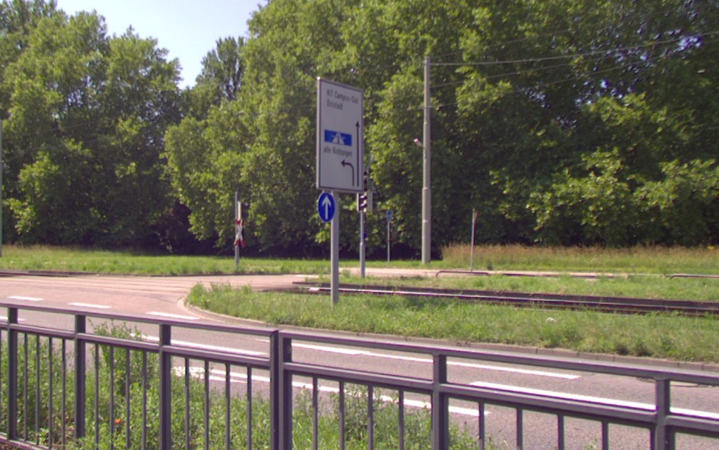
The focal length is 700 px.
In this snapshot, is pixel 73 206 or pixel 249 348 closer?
pixel 249 348

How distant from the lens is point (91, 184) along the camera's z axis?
7318 cm

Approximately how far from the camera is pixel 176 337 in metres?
11.6

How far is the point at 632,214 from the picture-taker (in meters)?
39.7

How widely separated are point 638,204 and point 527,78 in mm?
13444

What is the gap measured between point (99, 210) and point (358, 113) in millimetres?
54837

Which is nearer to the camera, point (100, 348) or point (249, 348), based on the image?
point (100, 348)

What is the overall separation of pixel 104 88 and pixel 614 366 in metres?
71.5

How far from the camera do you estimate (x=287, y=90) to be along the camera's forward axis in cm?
4912

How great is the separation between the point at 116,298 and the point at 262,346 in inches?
375

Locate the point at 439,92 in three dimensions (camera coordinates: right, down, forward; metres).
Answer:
(5.23, -8.73, 49.85)

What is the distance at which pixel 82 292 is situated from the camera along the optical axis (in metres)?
20.2

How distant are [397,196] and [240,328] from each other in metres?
31.6

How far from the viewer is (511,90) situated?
147 feet

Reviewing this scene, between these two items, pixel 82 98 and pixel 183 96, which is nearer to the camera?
pixel 82 98

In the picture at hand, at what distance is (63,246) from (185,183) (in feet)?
54.4

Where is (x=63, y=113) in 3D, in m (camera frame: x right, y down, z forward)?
(-28.33, -10.46, 64.04)

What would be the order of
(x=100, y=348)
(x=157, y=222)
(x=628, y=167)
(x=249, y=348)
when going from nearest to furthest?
(x=100, y=348) → (x=249, y=348) → (x=628, y=167) → (x=157, y=222)

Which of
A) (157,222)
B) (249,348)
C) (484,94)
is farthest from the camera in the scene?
(157,222)

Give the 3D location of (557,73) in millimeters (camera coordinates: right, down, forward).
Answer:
(11823, -9082, 46273)

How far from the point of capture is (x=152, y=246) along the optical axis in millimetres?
67083

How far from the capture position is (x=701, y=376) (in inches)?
367

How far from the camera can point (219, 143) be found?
52.5 meters
